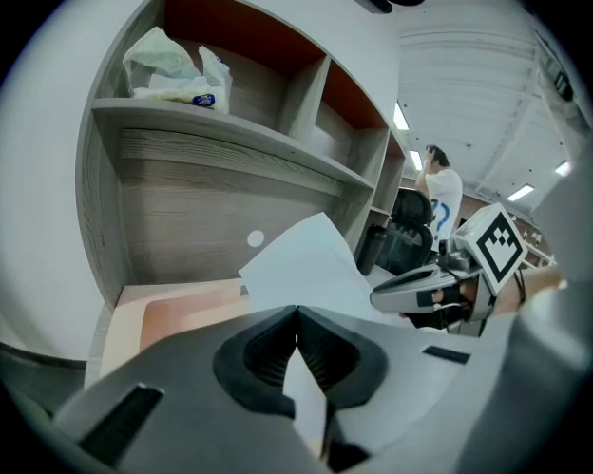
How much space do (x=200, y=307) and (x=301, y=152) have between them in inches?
13.78

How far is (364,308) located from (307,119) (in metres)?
0.315

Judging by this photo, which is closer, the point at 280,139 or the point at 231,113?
the point at 280,139

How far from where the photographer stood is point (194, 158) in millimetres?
218

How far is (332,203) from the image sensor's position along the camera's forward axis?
1.688ft

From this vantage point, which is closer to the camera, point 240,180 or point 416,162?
point 240,180

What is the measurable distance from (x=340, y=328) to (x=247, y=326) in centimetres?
5.2

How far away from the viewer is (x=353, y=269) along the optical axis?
0.197 m

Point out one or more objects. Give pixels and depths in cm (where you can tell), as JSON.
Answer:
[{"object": "sheet", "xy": [305, 264]}, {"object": "person", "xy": [441, 189]}, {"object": "plastic bag", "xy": [173, 70]}, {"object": "black chair", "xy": [411, 222], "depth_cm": 59.4}]

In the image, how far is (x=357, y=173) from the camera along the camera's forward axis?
1.501 feet

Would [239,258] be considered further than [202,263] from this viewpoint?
Yes

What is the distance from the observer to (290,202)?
0.406 meters

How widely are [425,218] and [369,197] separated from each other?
40.3 centimetres

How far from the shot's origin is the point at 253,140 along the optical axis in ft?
0.675

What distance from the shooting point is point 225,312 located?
26.6 centimetres

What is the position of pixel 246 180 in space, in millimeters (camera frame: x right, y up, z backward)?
(-114, 131, -306)

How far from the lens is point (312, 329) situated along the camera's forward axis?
8.4cm

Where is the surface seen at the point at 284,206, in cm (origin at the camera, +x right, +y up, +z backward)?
(-3.4, 8.7, -40.0)
